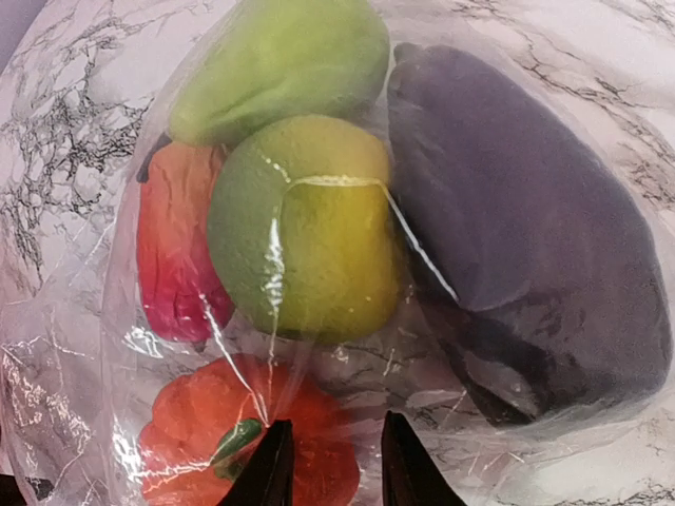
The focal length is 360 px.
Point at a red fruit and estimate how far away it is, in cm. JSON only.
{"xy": [181, 287], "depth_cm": 12.3}
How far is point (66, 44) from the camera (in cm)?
27.3
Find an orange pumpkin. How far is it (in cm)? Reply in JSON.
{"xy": [200, 406], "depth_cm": 10.9}
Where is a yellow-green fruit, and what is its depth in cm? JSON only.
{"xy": [303, 248], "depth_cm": 9.2}
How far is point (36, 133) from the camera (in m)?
0.251
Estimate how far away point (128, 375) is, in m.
0.174
